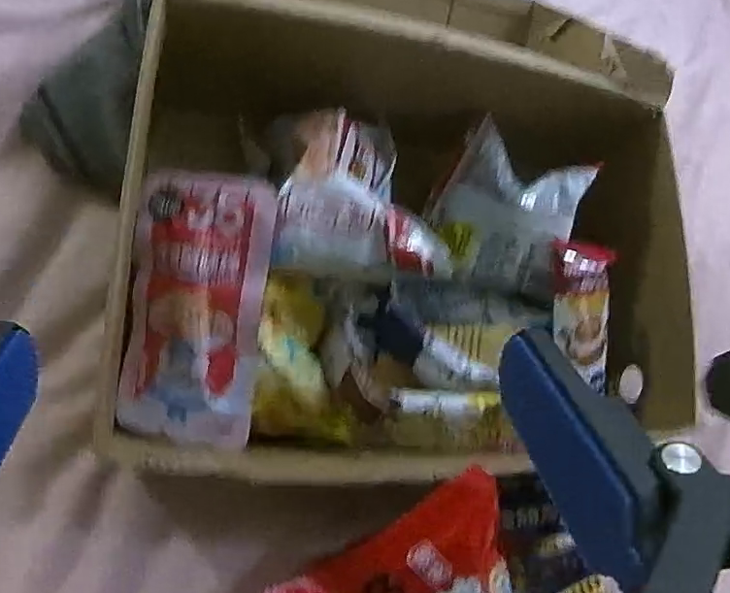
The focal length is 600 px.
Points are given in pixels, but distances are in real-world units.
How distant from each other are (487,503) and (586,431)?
0.469ft

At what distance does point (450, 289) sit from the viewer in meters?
0.313

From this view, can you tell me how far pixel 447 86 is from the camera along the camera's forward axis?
0.935 ft

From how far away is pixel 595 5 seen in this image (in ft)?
2.150

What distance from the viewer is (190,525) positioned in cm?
25.0

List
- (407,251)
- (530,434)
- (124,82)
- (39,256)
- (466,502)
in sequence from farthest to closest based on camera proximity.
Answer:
1. (124,82)
2. (39,256)
3. (407,251)
4. (466,502)
5. (530,434)

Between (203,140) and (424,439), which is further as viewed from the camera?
(203,140)

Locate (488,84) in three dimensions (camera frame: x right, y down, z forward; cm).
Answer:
(6.5, -10.3, 28.4)

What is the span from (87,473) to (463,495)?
161 millimetres

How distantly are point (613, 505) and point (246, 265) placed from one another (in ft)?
0.590

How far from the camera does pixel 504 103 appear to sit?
0.301 metres

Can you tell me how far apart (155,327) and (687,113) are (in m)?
0.611

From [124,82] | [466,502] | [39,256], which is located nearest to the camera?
[466,502]

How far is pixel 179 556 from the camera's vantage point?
24.0 centimetres

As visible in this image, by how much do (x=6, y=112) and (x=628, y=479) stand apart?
1.210ft

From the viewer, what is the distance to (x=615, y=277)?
0.342 meters

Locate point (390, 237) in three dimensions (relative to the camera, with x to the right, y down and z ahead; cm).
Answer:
(1.1, -2.4, 24.9)

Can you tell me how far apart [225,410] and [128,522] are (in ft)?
0.244

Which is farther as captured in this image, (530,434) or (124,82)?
(124,82)

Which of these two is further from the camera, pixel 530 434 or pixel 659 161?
pixel 659 161

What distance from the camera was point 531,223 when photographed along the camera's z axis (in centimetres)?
28.1

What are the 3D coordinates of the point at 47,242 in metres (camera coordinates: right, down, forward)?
(-0.168, -0.024, 0.287)

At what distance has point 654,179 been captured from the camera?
313mm
